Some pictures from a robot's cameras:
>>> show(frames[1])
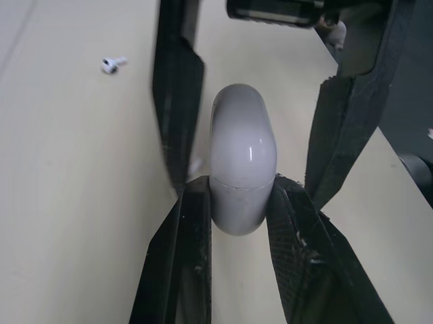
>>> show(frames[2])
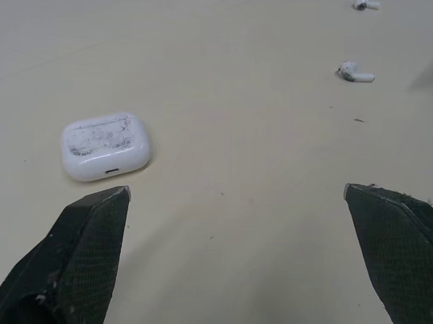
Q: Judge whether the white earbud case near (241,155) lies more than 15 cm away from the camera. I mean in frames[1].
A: Nope
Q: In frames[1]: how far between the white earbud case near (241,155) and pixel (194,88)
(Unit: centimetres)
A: Roughly 3 cm
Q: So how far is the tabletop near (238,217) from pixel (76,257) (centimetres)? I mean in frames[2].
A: Roughly 13 cm
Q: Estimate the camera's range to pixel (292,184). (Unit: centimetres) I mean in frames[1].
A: Roughly 8 cm
